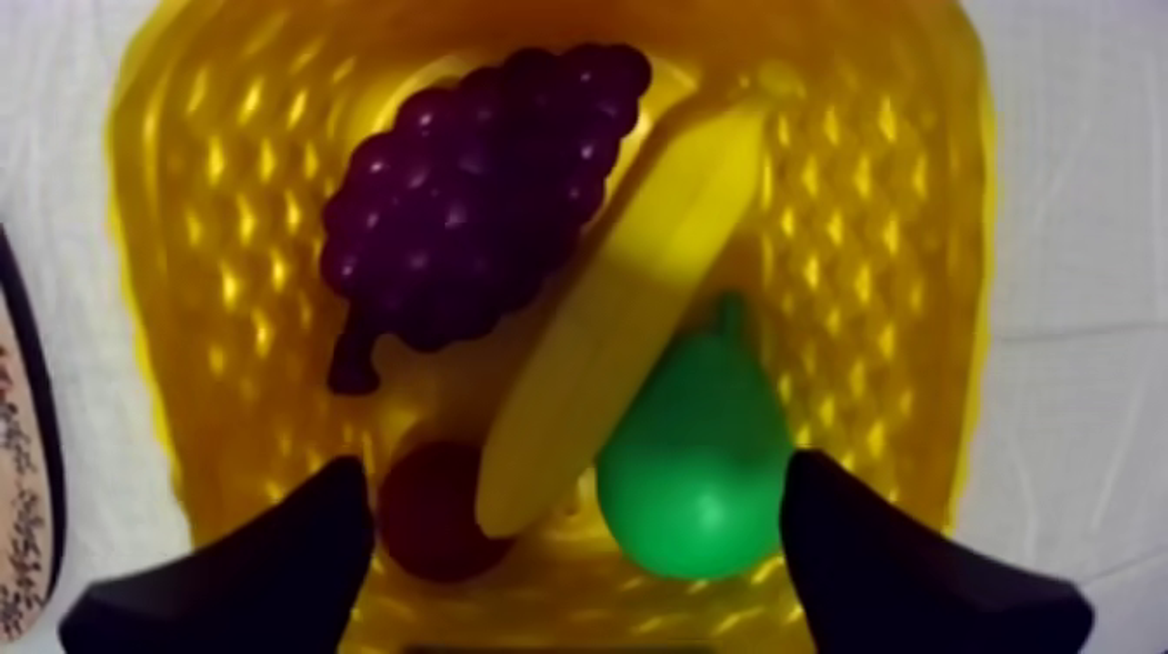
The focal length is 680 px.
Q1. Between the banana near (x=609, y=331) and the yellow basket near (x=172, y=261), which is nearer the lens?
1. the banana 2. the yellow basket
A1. 2

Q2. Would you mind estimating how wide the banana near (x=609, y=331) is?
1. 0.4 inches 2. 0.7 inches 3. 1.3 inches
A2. 3

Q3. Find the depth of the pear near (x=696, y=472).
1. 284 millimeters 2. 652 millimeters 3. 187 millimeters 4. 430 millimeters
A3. 3

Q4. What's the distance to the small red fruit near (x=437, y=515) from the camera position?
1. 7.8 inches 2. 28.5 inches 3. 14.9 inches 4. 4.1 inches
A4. 1

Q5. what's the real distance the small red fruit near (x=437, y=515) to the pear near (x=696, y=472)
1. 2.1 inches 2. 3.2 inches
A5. 2

